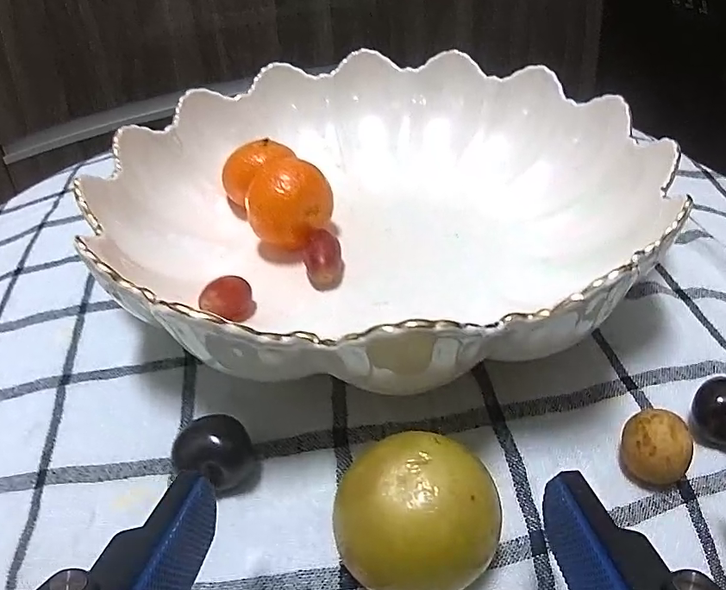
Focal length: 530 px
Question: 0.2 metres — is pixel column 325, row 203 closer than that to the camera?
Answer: no

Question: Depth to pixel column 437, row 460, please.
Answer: 0.128 metres

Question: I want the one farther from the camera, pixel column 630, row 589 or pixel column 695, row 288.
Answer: pixel column 695, row 288

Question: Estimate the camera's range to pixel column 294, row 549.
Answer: 0.152 metres

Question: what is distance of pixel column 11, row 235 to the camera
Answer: 0.322 metres

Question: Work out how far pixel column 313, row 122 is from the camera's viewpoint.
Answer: 0.342 metres

